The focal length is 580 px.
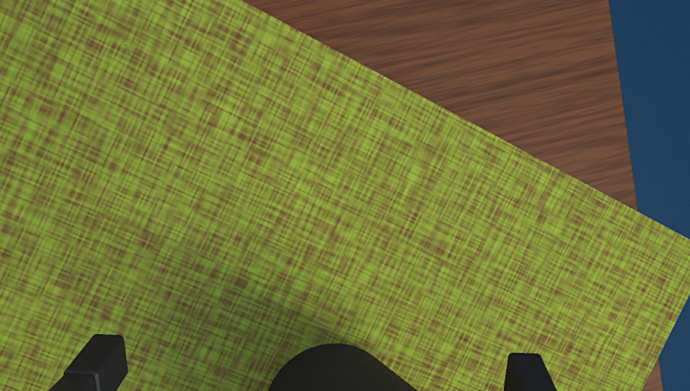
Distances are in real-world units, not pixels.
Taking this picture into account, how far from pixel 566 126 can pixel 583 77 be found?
0.025 m

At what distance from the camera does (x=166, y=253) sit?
25.7 centimetres

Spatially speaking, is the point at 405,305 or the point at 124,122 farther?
the point at 405,305

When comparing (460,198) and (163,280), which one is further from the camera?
(460,198)

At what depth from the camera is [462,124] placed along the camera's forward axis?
0.904 feet

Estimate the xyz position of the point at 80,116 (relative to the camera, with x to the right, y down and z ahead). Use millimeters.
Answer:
(-112, -33, 244)

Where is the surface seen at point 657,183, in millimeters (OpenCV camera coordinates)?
(573, -22, 1054)

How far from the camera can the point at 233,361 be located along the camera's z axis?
268mm

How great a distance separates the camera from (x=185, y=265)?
0.850 feet

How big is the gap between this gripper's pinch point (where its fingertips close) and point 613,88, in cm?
23.0

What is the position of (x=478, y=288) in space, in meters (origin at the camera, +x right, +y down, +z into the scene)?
(0.066, 0.046, 0.287)

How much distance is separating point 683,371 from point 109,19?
1223mm

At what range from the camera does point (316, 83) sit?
260mm

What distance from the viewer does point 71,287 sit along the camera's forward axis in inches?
9.88

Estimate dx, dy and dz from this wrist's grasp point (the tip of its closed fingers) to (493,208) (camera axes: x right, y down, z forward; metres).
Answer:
(0.080, -0.033, 0.149)

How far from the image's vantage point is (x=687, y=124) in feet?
3.447

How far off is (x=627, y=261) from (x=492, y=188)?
0.087 m

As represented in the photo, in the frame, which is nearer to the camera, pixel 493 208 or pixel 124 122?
pixel 124 122

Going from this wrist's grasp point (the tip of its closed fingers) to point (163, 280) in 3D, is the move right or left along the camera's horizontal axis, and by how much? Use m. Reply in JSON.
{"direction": "left", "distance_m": 0.074}

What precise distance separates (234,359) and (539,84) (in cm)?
19.7

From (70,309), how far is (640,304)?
0.283 meters

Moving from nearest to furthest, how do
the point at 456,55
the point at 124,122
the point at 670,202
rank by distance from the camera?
the point at 124,122 < the point at 456,55 < the point at 670,202

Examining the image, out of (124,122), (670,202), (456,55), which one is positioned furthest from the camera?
(670,202)

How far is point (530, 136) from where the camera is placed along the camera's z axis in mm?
284

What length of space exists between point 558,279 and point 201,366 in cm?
18.2

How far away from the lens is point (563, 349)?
0.300 meters
